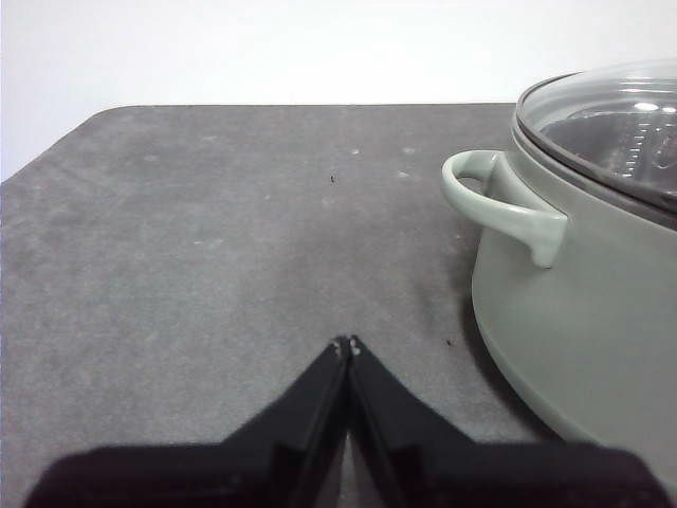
Order pixel (235, 145) and pixel (570, 128) by distance to the camera: which is closest?
Pixel (570, 128).

In terms of depth, which comes first from the camera: pixel (404, 288) or pixel (636, 43)?
Pixel (404, 288).

Quick one: depth of pixel (219, 146)?
0.599 m.

Tell me which of pixel (355, 338) and pixel (4, 199) sits nearer to the lens.
Pixel (355, 338).

Distance, pixel (355, 338) to pixel (219, 146)?
0.383 m.

What distance is there between pixel (235, 145) and pixel (4, 199)?
0.249 m.

